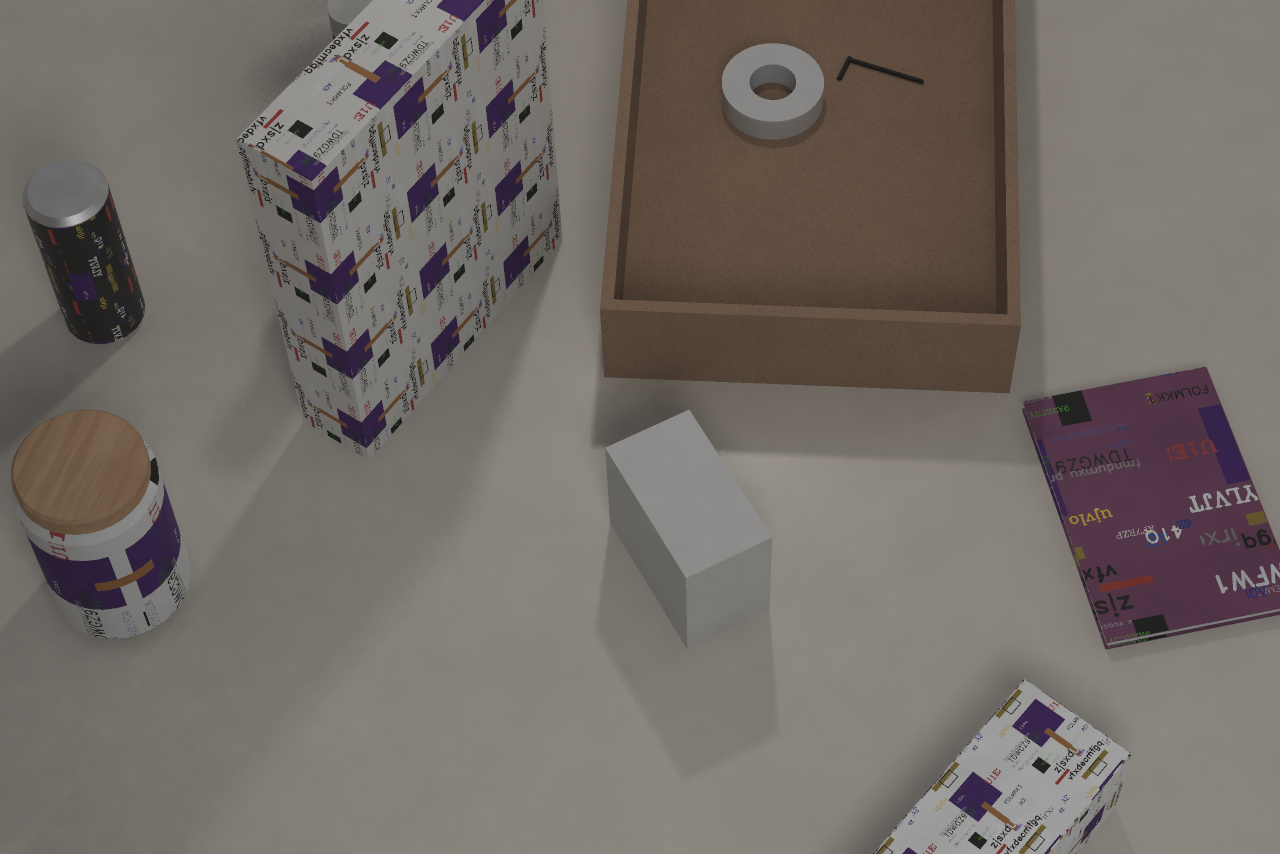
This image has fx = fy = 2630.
How far off is the can at [84, 251] from whoever took this picture?
(A) 2.39m
(B) 0.76m
(C) 1.63m
(D) 1.12m
-> C
Camera-to-jar at [100, 523] range?
(A) 1.49m
(B) 0.82m
(C) 0.45m
-> A
Let me know the depth of the box at [403, 201].
(A) 1.53m
(B) 0.89m
-> A
The point at [94, 606] or the hex key at [876, 68], which one's closer?
(A) the hex key at [876, 68]
(B) the point at [94, 606]
-> B
